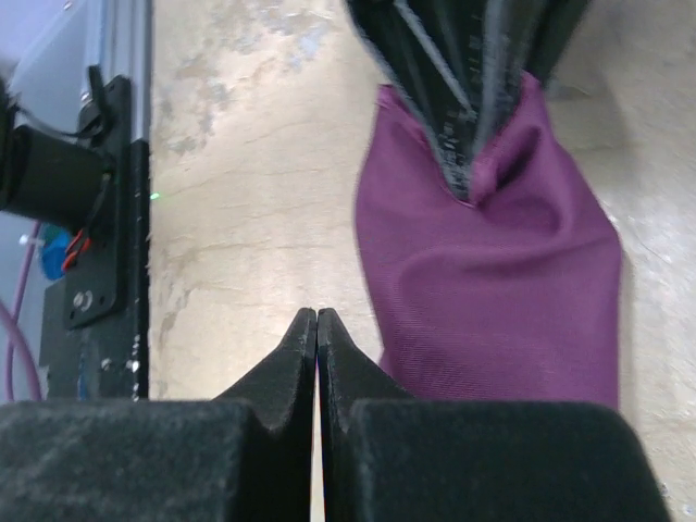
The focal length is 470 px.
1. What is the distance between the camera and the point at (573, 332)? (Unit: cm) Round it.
14
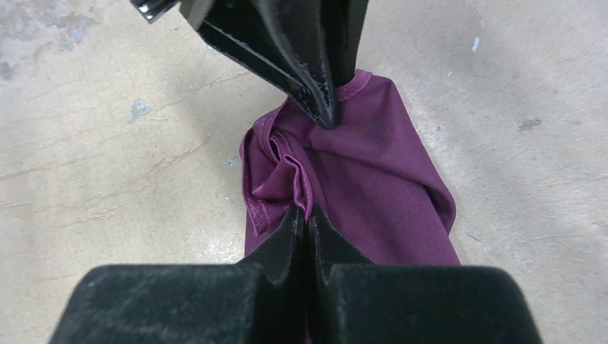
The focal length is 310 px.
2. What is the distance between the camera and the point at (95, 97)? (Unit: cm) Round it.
22
